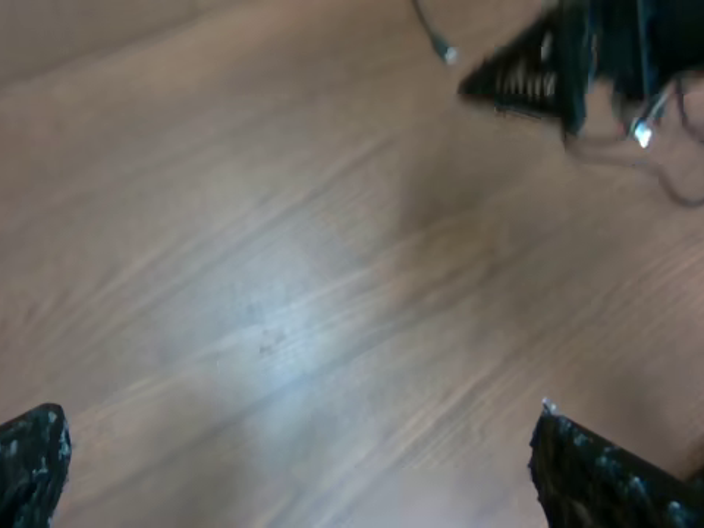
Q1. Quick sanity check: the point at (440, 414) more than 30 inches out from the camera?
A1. no

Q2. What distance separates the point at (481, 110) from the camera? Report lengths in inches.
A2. The camera is 24.7 inches from the point at (481, 110).

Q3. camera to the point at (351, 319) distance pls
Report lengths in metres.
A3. Around 0.512 metres.

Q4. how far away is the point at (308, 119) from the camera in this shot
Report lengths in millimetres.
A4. Somewhere near 572 millimetres.

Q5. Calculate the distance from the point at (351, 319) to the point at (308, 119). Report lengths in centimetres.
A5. Roughly 24.6 centimetres.

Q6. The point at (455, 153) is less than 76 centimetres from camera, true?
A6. yes

